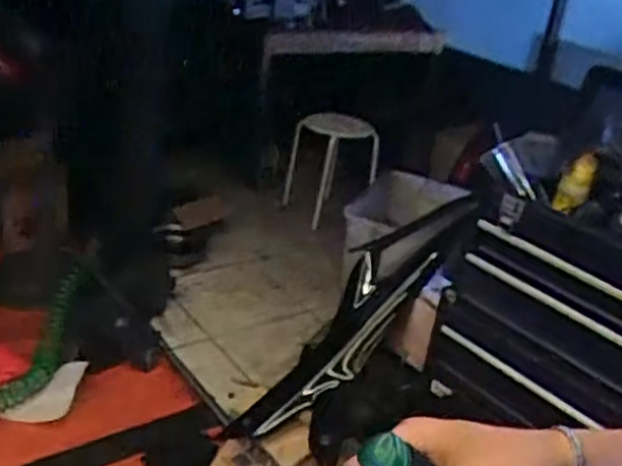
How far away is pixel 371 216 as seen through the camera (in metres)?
2.967

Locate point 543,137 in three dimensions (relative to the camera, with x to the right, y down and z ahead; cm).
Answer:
(45.9, -18.8, 144.4)

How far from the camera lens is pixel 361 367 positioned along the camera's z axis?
167.6 centimetres

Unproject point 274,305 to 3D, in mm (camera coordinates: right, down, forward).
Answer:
(-136, 274, 2766)

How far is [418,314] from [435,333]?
111 millimetres

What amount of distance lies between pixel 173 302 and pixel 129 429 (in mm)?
642

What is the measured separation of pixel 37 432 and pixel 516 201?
4.760ft

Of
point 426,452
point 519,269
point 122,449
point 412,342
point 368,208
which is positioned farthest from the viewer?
point 368,208

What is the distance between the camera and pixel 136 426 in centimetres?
207.8

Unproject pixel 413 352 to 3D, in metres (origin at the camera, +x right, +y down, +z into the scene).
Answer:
(0.231, 0.270, 1.660)

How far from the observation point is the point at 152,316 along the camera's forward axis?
252.7cm

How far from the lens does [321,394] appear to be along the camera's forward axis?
1.631 meters

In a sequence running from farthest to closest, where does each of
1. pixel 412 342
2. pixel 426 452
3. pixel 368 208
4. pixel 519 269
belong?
pixel 368 208, pixel 412 342, pixel 519 269, pixel 426 452

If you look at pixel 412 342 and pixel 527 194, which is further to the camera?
pixel 412 342

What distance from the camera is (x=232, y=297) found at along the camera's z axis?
9.095 feet

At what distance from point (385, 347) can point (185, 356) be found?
3.130ft

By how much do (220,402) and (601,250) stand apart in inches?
50.17

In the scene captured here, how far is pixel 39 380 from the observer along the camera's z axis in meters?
2.121

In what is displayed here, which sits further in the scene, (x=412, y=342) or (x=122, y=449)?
(x=122, y=449)

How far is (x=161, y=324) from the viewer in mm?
2513

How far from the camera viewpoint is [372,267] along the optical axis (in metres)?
1.757

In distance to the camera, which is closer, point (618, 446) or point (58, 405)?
point (618, 446)

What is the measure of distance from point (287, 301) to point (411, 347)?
1226mm
